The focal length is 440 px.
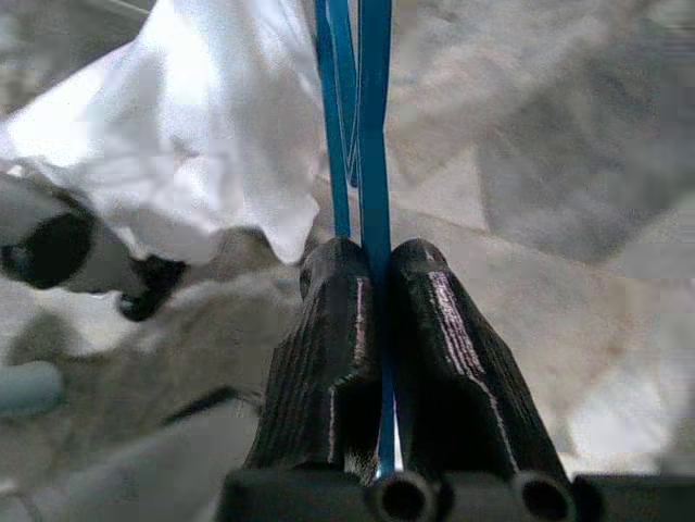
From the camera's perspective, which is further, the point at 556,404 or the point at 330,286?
the point at 556,404

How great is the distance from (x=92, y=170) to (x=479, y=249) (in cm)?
57.4

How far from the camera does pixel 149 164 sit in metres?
0.35

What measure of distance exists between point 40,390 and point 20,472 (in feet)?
0.50

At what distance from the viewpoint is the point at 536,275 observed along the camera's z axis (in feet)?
2.36

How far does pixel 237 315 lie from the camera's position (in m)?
0.73

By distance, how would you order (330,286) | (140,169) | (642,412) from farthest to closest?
(642,412) > (140,169) > (330,286)

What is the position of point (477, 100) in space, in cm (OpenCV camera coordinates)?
(23.5, -28.8, 78.8)

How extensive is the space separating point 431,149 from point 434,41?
216 millimetres

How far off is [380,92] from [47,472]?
0.89 meters

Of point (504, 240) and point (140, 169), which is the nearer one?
point (140, 169)

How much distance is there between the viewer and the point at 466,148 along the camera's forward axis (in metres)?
0.77

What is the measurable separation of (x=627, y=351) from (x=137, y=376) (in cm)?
79.2

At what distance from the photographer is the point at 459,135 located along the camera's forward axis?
77.2 cm

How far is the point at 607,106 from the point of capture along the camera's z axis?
31.41 inches

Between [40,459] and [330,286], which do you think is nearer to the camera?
[330,286]

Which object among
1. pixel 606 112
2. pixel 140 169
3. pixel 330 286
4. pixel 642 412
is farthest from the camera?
pixel 606 112

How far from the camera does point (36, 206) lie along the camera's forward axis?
14.37 inches

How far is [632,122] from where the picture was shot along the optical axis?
794 millimetres

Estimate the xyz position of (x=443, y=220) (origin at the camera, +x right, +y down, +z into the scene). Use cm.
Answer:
(16.3, -6.8, 74.4)

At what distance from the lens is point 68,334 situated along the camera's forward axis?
0.74 m

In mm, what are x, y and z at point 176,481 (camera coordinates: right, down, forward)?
(-97, 125, 248)

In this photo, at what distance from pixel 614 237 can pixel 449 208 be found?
277 millimetres
